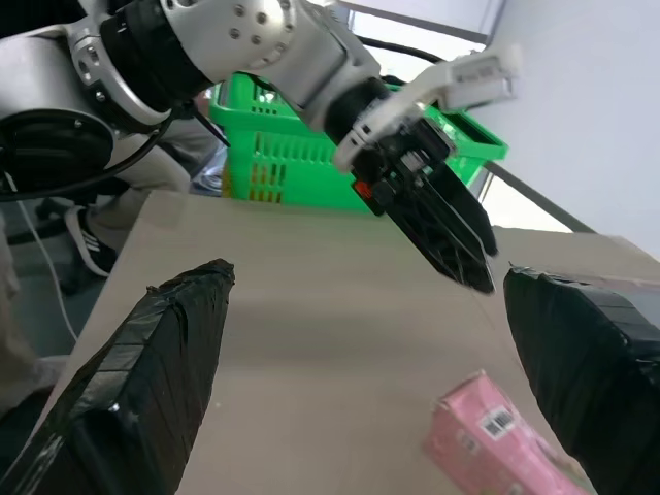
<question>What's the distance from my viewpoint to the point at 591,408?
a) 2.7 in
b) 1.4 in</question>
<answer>a</answer>
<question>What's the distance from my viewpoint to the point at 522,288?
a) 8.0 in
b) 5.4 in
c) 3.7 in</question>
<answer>c</answer>
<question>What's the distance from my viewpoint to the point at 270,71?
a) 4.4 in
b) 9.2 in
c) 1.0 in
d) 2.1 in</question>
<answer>b</answer>
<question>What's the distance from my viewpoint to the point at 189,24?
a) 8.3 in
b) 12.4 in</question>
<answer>a</answer>
